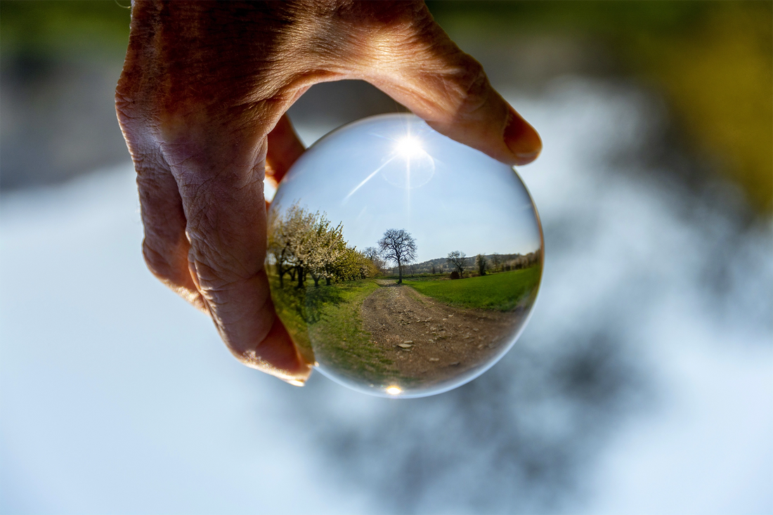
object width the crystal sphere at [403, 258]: 8.0 cm
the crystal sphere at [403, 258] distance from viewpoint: 13.8 cm
